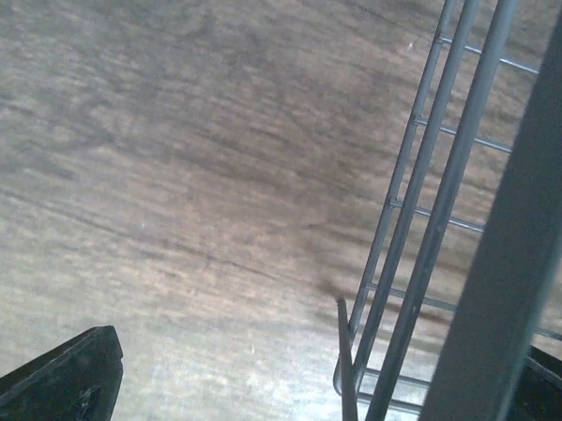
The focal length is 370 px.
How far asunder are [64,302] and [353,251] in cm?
11.7

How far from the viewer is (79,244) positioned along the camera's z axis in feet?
0.472

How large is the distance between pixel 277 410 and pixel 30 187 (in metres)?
0.133

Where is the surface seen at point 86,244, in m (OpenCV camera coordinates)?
(-0.076, 0.013, 0.144)

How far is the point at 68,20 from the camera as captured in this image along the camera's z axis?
13.9 centimetres

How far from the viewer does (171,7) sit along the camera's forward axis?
0.141m

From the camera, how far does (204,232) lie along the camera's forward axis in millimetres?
147

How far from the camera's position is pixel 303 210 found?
15.0 centimetres

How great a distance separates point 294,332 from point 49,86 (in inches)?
5.33

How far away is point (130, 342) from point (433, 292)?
0.419 feet

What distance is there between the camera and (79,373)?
0.077 meters

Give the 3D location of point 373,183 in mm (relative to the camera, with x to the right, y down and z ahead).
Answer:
(38, -11, 151)

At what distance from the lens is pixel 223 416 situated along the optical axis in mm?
153

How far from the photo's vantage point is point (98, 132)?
142mm

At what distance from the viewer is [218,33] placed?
14.3cm

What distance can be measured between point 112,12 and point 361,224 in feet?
0.417

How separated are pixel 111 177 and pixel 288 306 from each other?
8.7 cm

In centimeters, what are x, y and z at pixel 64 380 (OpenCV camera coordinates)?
(-4.3, 3.4, 7.3)
